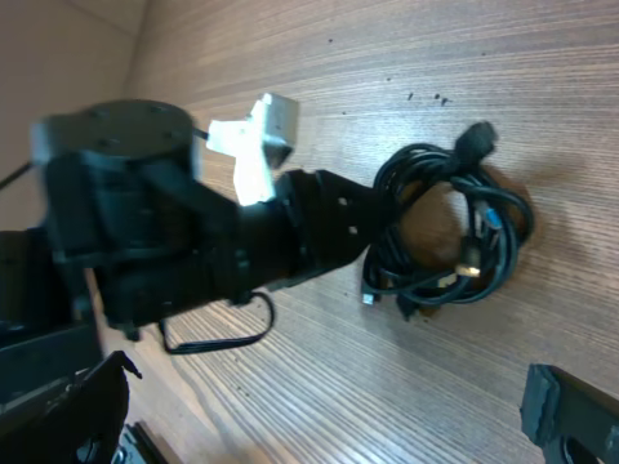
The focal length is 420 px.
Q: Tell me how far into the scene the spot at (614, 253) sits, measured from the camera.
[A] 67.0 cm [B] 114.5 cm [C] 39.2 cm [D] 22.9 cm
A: D
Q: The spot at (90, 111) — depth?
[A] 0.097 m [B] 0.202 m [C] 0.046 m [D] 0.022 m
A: B
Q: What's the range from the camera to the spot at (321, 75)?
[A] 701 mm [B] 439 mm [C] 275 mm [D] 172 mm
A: B
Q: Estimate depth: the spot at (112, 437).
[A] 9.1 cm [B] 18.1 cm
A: A
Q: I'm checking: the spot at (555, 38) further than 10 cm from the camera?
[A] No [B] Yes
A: B
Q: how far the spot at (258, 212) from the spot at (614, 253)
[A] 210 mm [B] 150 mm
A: A
